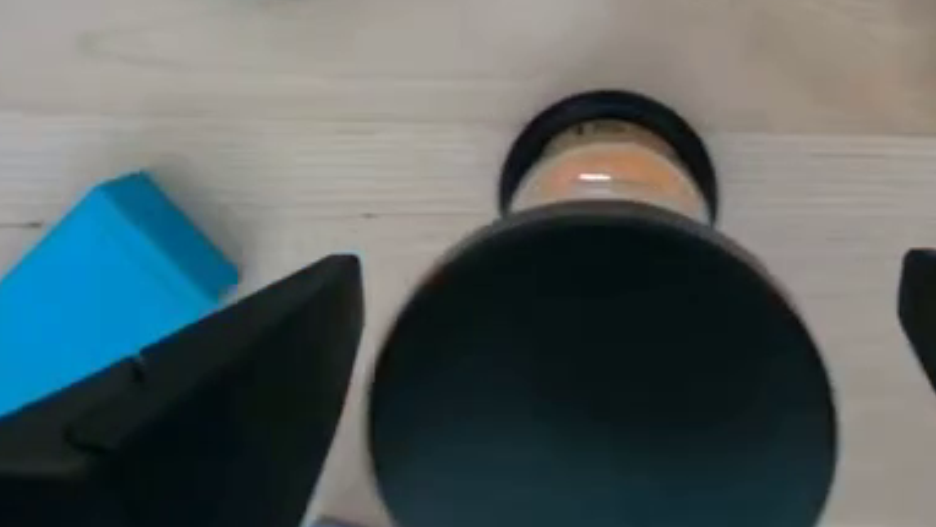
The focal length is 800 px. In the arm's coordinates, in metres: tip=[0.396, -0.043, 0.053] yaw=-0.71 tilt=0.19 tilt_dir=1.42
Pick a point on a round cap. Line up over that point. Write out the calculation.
Round cap: pixel (606, 425)
Going straight down, the gripper lands at: (645, 288)
Gap right in the picture ≈ -0.003 m
Gap up in the picture ≈ -0.001 m
Picture right, in the arm's axes = (cos(yaw), sin(yaw)) = (cos(-0.71), sin(-0.71)) = (0.758, -0.652)
Picture up, in the arm's axes = (-sin(yaw), cos(yaw)) = (0.652, 0.758)
Move = gap right × picture right + gap up × picture up = -0.003 × (0.758, -0.652) + (-0.001) × (0.652, 0.758) = (-0.003, 0.001) m
Goal = tip + move = (0.396, -0.043) + (-0.003, 0.001) = (0.393, -0.042) m
Distance to move = √((-0.003)² + 0.001²) = 0.003 m
Lined up already (within 0.02 m)? 0.003 < 0.02, so yes
